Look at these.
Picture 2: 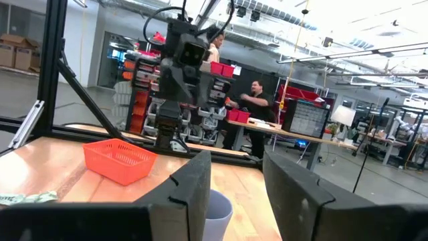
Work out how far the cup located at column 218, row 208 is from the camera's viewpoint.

0.35 metres

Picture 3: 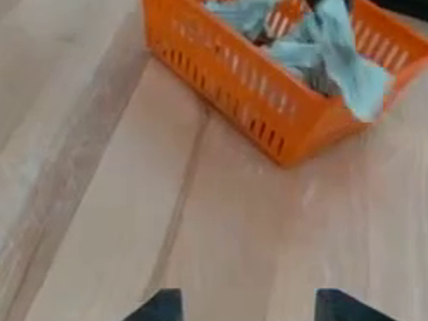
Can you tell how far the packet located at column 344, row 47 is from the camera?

0.23 metres

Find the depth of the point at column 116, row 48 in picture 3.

0.35 metres

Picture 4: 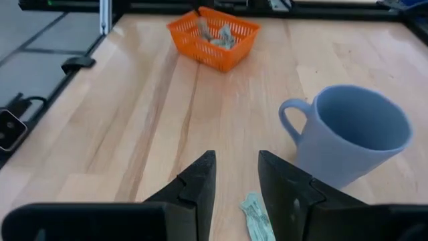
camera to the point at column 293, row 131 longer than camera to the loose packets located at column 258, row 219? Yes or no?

yes

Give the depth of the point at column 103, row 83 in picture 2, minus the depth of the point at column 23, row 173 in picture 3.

4.54 metres

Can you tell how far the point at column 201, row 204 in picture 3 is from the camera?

0.27 metres

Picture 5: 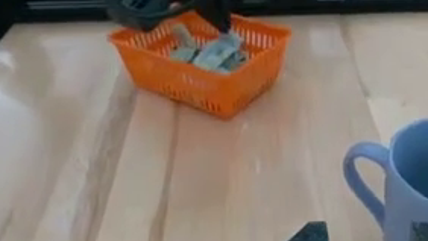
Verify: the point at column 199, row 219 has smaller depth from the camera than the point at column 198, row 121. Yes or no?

yes

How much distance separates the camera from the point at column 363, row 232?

0.35 metres

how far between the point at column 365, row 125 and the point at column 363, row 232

0.14 metres

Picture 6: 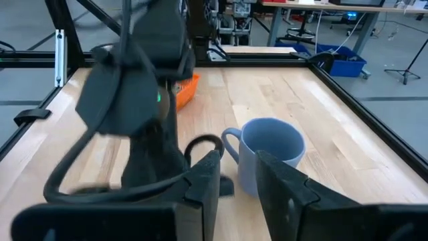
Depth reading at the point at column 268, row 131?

0.33 metres

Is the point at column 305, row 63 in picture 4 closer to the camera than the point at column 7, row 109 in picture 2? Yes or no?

yes

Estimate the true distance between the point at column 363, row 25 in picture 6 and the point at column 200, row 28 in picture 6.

2.78 metres

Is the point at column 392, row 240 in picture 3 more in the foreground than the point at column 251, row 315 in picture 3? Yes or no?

no

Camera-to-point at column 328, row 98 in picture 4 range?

0.23 metres

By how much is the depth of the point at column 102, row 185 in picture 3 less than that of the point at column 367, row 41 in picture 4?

0.22 metres

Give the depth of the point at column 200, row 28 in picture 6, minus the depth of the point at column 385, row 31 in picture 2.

-3.23 metres

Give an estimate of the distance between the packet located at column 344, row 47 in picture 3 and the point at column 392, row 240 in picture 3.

0.11 metres

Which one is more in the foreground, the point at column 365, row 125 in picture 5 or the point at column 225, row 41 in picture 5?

the point at column 365, row 125 in picture 5

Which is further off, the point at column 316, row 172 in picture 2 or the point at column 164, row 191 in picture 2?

the point at column 316, row 172 in picture 2

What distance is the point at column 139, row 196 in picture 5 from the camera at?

0.41 metres

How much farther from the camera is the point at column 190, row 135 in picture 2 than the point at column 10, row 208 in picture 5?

1.98 metres

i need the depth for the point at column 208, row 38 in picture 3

0.30 metres

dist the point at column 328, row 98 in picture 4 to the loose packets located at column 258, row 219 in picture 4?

0.15 metres

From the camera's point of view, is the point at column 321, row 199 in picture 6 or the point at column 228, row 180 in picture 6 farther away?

the point at column 228, row 180 in picture 6

